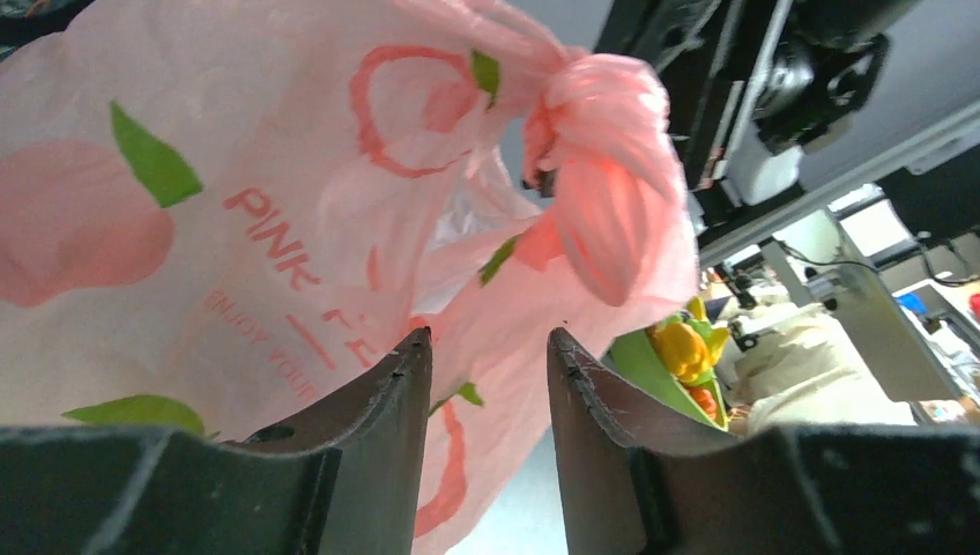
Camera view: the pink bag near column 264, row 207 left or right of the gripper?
left
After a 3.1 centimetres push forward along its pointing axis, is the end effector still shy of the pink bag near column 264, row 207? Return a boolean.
True
